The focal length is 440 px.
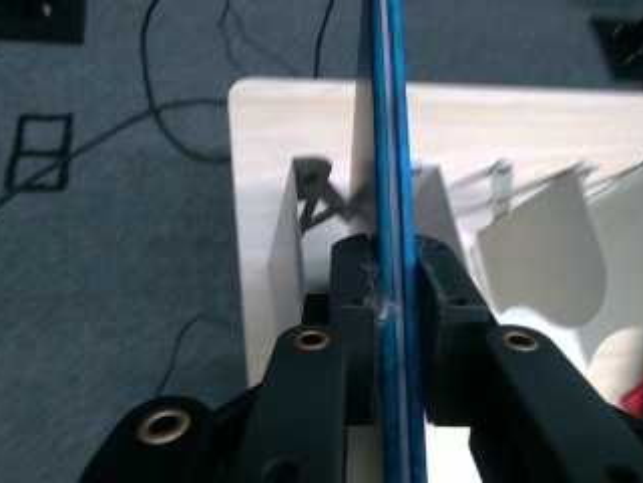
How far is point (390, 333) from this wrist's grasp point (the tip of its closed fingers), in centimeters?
3.0

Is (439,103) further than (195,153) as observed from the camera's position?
No

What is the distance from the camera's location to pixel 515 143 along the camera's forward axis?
0.477 metres

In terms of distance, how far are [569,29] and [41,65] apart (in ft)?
5.673

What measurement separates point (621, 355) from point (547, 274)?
0.188 m

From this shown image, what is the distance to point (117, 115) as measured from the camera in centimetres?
111.2

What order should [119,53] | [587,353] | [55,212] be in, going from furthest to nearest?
[119,53] > [55,212] > [587,353]

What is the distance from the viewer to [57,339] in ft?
3.016

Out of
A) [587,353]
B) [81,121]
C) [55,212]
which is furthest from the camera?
[81,121]

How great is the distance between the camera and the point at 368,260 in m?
0.096

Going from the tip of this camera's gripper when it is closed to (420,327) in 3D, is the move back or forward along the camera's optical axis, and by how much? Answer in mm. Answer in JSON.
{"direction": "back", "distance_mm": 27}

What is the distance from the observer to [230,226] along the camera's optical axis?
1067 mm

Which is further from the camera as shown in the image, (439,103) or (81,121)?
(81,121)

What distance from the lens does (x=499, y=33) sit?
4.893ft

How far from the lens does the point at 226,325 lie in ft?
3.237

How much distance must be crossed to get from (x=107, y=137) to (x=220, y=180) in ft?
0.939

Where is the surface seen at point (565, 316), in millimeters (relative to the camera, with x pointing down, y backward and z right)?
(53, -294, 171)

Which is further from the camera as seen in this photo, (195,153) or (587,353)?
(195,153)

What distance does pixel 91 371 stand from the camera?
91.0 centimetres

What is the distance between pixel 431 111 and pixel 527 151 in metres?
0.120

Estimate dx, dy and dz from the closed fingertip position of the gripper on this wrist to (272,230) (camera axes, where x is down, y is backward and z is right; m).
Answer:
(-0.016, -0.276, -0.060)

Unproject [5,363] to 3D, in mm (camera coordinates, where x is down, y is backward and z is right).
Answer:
(240, -890, -621)

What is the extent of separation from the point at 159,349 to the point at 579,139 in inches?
34.02

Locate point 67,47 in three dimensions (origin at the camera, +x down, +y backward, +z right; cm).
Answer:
(-50.0, -115.3, -65.3)

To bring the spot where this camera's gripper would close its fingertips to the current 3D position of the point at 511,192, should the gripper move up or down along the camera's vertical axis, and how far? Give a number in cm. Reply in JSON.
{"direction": "up", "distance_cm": 4.3}

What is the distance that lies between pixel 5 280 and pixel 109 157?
34.5 cm

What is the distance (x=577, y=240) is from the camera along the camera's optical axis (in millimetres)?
277
